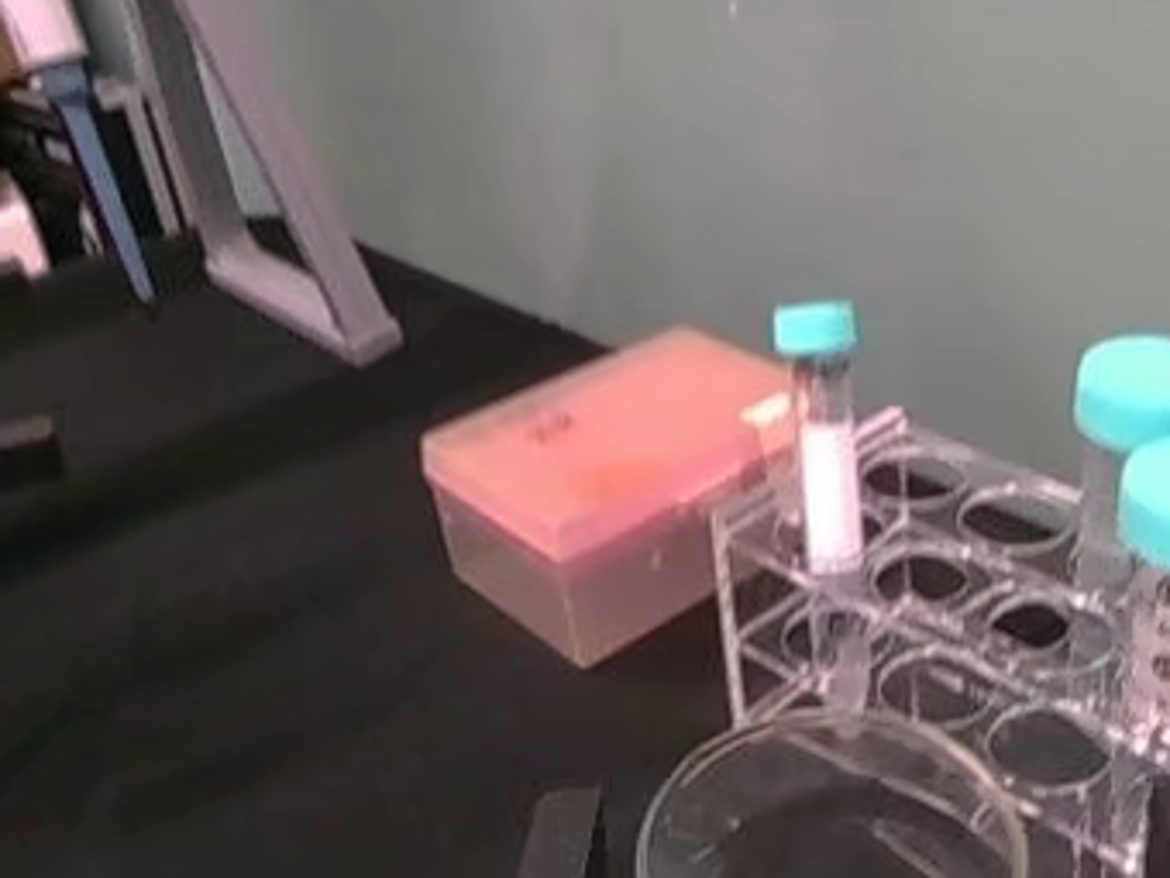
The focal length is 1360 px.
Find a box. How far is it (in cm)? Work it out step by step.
Location: (579, 483)
Opposite edges: (459, 570), (760, 441)
Apparent size = sqrt((760 - 459)^2 + (570 - 441)^2) = 327 px
True size ≈ 11.2 cm
Depth = focal length * true size / apparent size = 1360 * 11.2 / 327 = 46.6 cm
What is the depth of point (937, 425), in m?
0.926
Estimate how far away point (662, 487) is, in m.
0.428
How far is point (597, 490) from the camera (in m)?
0.423
